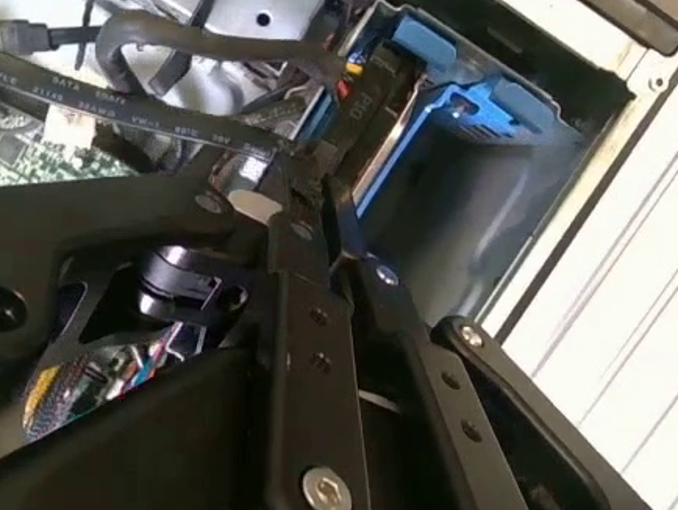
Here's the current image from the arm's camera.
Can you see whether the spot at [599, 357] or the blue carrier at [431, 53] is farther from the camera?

spot at [599, 357]

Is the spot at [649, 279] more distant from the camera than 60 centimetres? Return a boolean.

false

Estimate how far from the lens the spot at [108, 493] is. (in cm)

6.0

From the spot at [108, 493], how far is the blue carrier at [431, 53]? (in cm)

13.2

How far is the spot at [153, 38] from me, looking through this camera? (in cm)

11.3

